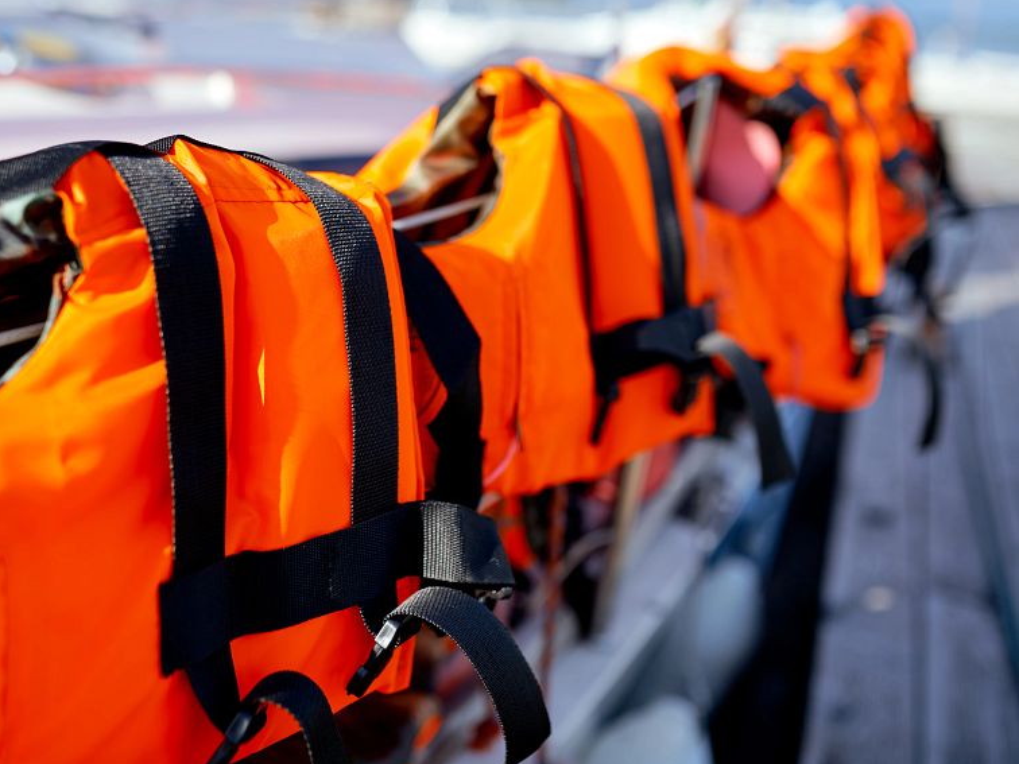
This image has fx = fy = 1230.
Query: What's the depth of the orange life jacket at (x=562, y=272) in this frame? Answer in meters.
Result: The camera is 1.107 m from the orange life jacket at (x=562, y=272).
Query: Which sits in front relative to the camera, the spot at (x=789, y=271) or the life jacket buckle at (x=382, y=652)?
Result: The life jacket buckle at (x=382, y=652) is the nearer one.
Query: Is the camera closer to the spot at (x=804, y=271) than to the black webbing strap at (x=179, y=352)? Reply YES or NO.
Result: NO
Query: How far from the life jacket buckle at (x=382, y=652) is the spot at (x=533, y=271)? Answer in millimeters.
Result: The distance is about 380 mm.
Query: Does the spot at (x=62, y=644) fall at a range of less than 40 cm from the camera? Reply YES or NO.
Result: NO
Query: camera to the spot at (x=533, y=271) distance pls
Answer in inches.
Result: The depth is 41.9 in.
